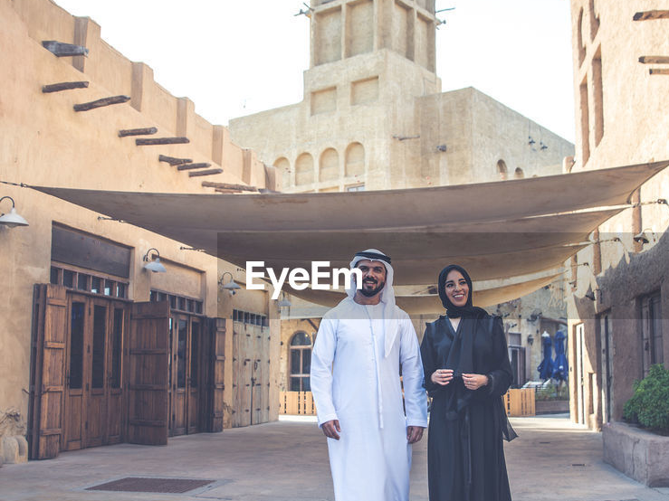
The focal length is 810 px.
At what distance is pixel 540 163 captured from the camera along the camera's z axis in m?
27.7

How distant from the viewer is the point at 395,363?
3.64 metres

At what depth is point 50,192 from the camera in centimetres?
743

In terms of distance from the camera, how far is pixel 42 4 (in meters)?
9.13

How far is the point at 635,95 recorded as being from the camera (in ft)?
30.8

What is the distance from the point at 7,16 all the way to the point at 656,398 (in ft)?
23.4

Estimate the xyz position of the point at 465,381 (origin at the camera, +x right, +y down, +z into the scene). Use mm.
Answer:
(552, 549, 3349)

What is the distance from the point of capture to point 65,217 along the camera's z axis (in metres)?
9.20

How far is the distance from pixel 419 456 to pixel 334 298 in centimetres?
400

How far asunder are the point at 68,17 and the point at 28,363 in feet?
13.4

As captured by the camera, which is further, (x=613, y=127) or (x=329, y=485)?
(x=613, y=127)

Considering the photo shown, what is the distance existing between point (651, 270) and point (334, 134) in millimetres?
17710

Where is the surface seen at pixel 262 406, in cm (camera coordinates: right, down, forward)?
(-135, 295, 1528)

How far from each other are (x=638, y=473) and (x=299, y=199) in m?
3.63

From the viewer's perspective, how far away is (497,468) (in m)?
3.32

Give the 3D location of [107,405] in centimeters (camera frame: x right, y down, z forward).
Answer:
(-280, 193, 1018)

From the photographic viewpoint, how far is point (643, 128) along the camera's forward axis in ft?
29.7

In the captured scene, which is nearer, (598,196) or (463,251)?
(598,196)

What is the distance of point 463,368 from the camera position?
11.4 ft

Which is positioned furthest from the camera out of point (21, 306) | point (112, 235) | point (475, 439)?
point (112, 235)

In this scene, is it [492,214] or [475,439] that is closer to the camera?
[475,439]

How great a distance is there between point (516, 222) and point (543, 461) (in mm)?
2484

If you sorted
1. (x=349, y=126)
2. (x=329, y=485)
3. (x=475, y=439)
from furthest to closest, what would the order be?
(x=349, y=126)
(x=329, y=485)
(x=475, y=439)
